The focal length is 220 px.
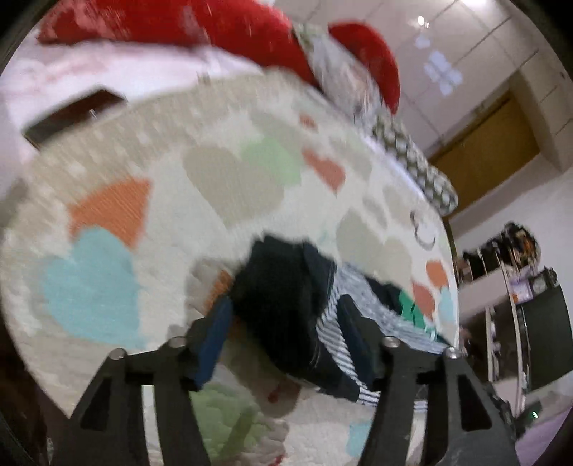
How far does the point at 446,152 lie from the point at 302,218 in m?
2.812

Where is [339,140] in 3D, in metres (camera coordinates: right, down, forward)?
(0.119, -0.218, 0.434)

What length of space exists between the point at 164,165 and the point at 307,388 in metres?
0.259

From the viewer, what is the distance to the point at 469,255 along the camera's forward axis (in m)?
1.663

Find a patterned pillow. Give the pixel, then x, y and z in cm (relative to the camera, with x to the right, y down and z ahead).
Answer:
[411, 157], at (42.0, -27.4, 60.4)

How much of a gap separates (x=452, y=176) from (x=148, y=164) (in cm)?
308.8

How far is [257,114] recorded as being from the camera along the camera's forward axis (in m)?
0.330

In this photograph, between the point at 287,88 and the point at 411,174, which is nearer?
the point at 287,88

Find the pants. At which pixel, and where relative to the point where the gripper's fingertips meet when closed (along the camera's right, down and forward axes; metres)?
[286,305], offset (0.002, 0.011, 0.022)

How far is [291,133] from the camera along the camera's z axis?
354mm

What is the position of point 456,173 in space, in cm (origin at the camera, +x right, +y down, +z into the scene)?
(218.1, -85.5, 207.8)

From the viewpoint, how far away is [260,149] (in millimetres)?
288

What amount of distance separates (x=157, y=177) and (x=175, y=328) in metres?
0.143

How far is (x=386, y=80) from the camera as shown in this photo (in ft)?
2.070

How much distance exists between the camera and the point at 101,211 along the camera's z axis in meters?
0.134

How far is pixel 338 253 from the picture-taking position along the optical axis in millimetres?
271

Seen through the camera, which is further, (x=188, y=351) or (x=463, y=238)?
(x=463, y=238)

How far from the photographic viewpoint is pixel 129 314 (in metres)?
0.123

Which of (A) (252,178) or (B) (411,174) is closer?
(A) (252,178)
